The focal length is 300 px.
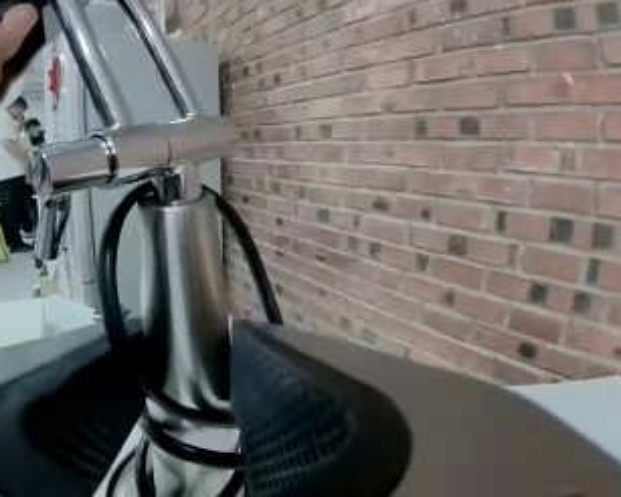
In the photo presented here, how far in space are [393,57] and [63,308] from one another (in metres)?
0.959

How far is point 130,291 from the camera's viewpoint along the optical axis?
36.22 inches

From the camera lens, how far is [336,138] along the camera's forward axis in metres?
0.802

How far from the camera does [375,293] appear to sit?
2.770 ft

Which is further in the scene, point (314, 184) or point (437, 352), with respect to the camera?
point (314, 184)

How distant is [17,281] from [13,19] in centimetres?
282.8

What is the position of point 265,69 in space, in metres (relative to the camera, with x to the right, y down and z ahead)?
(-0.113, -0.579, 0.894)

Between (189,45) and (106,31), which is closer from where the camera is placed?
(106,31)

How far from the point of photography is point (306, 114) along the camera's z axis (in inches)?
33.31

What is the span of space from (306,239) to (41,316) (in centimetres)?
73.1

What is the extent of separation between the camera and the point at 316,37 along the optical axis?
74.3 cm

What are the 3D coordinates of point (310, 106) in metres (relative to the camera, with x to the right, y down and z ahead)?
(0.019, -0.396, 0.828)

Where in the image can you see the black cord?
(114,265)

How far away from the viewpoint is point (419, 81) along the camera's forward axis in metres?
0.622

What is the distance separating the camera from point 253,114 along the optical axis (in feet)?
3.238

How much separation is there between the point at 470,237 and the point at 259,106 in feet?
2.400

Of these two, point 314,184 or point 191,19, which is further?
point 191,19

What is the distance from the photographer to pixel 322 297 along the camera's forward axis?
97.0cm
